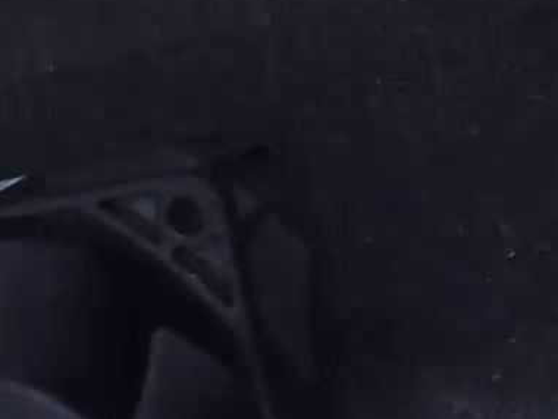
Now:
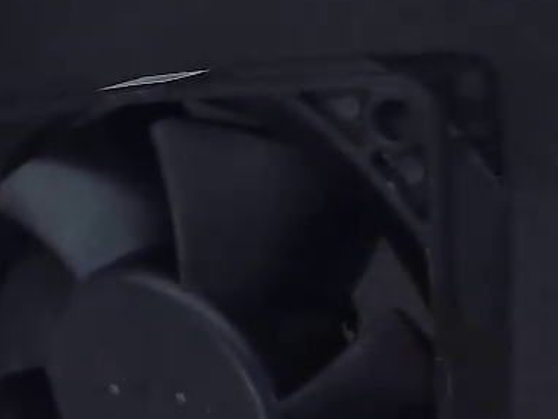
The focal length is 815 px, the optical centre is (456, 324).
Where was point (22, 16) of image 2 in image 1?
out of view
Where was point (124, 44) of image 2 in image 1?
out of view
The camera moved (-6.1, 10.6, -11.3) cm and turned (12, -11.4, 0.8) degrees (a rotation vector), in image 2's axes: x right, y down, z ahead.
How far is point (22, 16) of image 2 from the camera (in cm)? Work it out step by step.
In image 1: out of view, so can't triangulate
Depth ~ 28.6 cm
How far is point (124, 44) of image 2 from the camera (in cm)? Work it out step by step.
In image 1: out of view, so can't triangulate
Depth ~ 27.7 cm
